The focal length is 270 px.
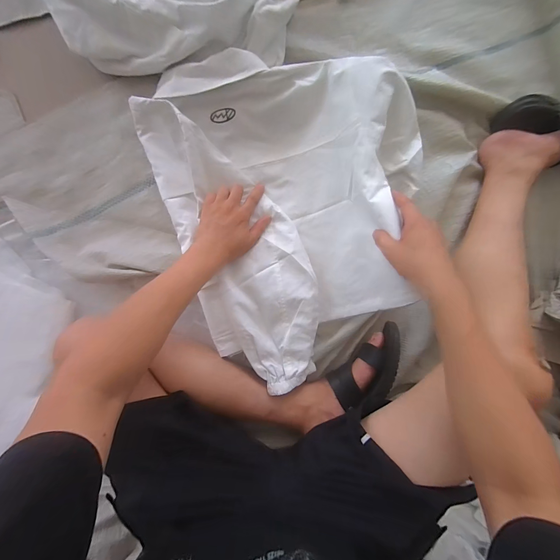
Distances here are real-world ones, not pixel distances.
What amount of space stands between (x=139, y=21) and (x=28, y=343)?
59.4 centimetres

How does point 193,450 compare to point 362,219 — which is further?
point 362,219

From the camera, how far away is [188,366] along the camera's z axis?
480 mm

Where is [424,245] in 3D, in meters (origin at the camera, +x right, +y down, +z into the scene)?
(0.204, -0.049, 0.386)

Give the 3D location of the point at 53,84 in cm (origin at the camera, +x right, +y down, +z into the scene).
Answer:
(-41.8, -36.0, 50.4)

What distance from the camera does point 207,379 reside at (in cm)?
48.8

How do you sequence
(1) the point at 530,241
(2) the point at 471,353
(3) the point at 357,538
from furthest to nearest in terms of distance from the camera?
(1) the point at 530,241 → (3) the point at 357,538 → (2) the point at 471,353

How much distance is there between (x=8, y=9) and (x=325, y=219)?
2.273ft

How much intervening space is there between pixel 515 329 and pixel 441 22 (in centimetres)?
66.9

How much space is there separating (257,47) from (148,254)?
0.431m

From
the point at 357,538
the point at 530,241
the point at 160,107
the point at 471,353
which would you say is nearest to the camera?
the point at 471,353

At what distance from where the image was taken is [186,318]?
57.8 cm

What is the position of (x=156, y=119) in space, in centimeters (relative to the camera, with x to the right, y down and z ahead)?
(-22.5, -29.1, 49.5)

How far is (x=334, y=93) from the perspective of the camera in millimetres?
511

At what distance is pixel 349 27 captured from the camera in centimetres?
56.3

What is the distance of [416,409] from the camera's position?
456mm

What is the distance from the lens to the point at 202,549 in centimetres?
40.4

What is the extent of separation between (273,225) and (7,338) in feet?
1.732

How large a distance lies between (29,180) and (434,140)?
31.63 inches

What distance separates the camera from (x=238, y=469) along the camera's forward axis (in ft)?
1.536

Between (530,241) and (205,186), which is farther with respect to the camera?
(530,241)

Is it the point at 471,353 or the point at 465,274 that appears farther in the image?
the point at 465,274

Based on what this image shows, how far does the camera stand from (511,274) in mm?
459
